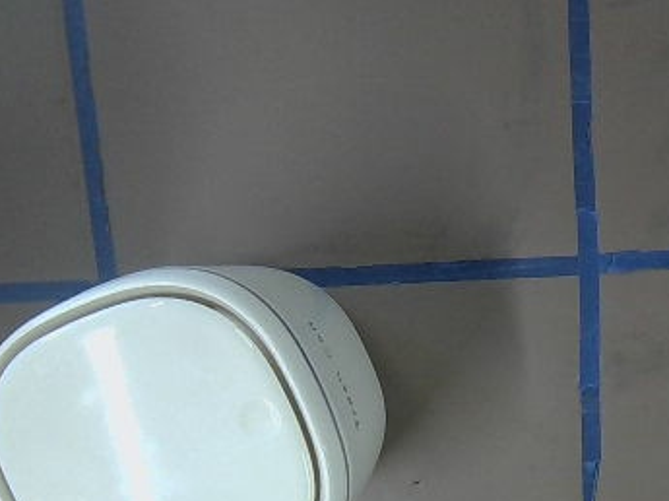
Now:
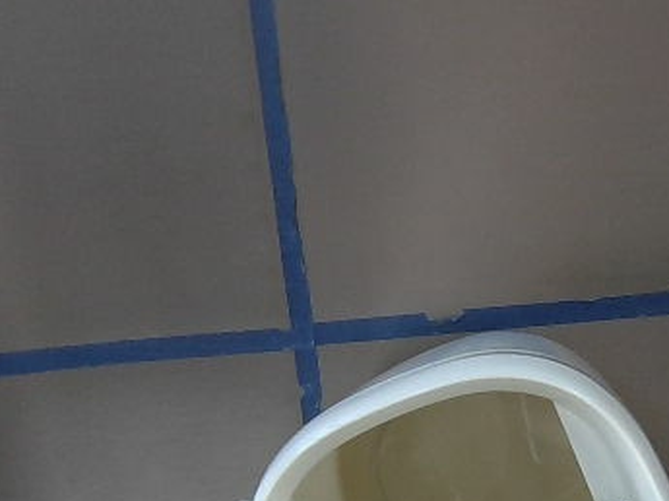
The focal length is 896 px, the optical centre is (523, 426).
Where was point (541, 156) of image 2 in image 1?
[308, 142]
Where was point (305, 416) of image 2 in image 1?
hidden
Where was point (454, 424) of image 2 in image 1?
hidden
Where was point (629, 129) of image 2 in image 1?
[381, 122]
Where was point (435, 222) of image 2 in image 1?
[219, 194]
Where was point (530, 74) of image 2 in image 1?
[297, 72]
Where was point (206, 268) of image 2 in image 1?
[28, 226]
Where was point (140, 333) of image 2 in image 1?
out of view
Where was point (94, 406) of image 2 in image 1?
out of view
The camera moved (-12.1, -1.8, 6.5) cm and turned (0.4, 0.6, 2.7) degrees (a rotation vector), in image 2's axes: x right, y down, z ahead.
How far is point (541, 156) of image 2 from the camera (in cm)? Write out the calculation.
In image 1: (308, 142)
Lens distortion: small
Without the rotation = (308, 142) rotated by (-0.4, -0.6, -2.7) degrees = (286, 159)
Disparity in x = 286 - 541 = -255 px
Pixels from centre = 286 - 523 = -237 px
Depth = (focal length * move right - pixels from centre * move ahead) / disparity = (896 * (-12.1) - (-237) * 6.5) / (-255) = (-10841.6 - (-1540.5)) / (-255) = -9301.1 / (-255) = 36.5 cm
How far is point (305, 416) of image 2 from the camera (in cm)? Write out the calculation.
In image 1: hidden, so can't triangulate
Depth ≈ 39.3 cm
